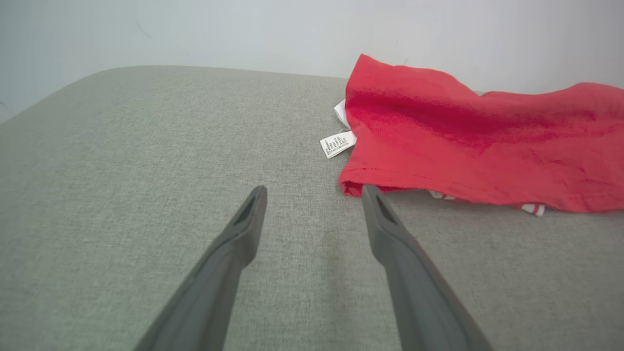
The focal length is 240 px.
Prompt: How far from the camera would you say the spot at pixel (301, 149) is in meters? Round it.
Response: It's 0.22 m away.

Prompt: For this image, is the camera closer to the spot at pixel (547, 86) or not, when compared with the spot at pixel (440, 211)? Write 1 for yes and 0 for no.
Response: 0

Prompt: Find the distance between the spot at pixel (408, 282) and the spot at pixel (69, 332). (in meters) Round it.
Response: About 0.17 m apart.

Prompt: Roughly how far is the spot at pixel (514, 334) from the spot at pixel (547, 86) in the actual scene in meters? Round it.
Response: My estimate is 0.77 m.

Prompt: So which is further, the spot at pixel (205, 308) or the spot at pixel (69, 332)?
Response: I think the spot at pixel (69, 332).

